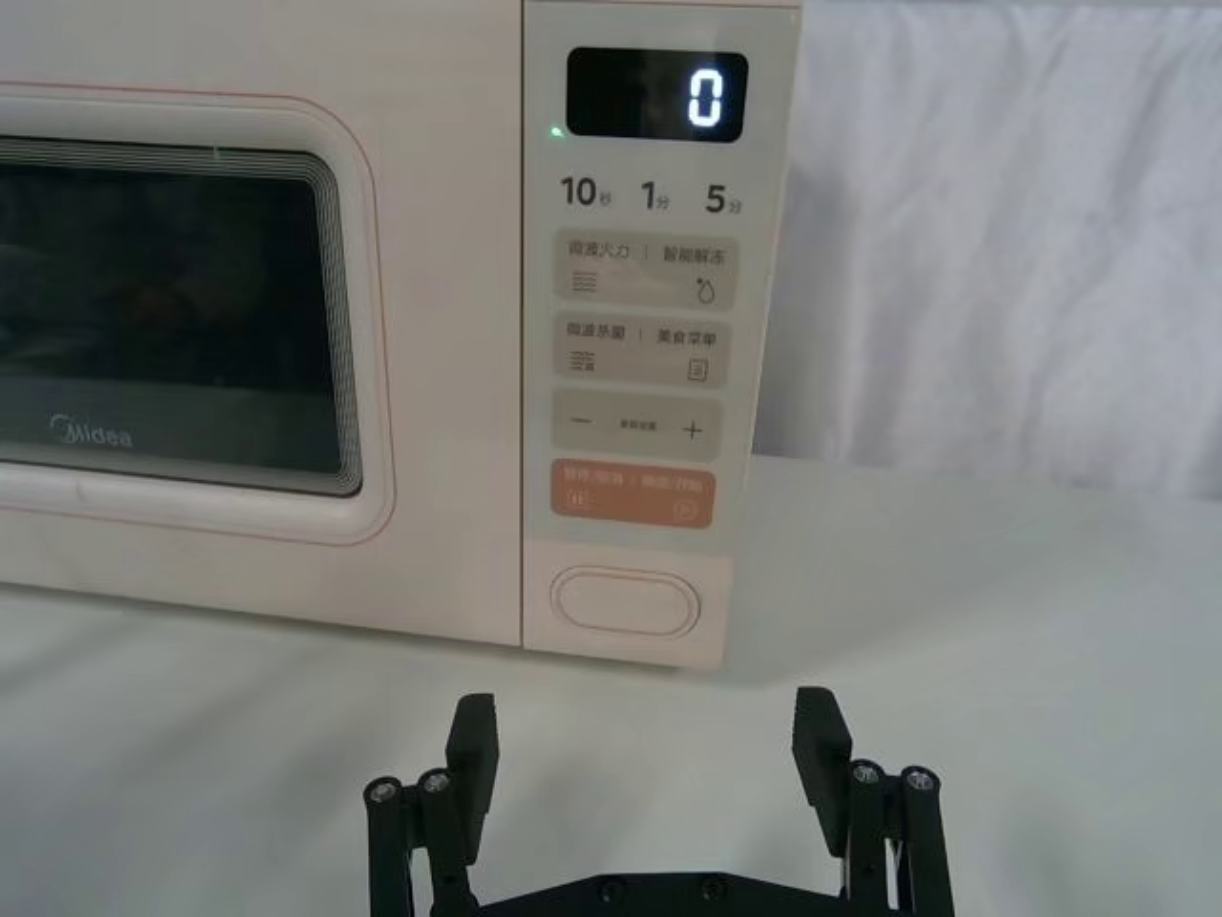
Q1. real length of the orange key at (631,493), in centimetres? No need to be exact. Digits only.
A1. 6

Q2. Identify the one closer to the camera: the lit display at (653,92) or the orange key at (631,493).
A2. lit display

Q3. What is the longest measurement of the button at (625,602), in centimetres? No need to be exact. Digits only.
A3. 6

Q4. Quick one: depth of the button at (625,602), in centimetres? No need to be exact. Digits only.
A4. 29

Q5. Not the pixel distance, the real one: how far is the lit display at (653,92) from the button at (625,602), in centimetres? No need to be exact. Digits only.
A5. 18

